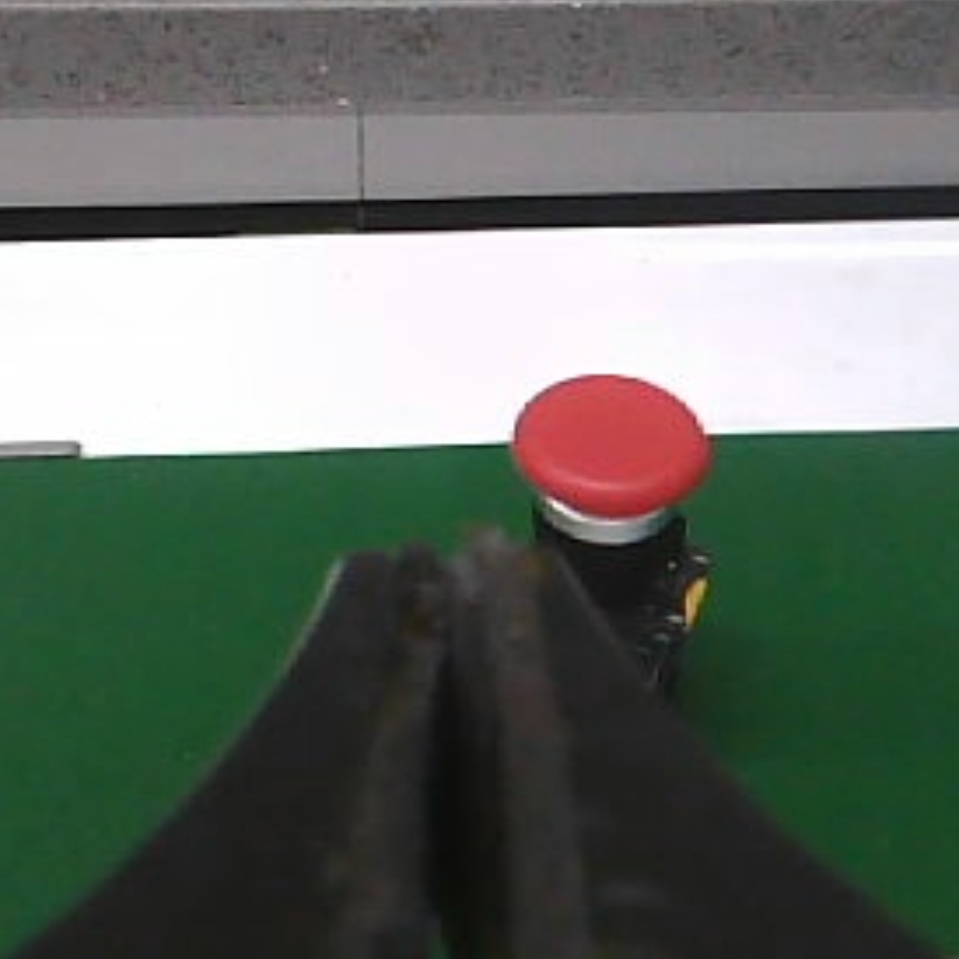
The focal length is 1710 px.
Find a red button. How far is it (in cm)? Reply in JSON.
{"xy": [617, 449], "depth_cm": 33.7}
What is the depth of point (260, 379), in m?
0.567
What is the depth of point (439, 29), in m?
0.586
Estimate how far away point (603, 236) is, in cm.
64.0
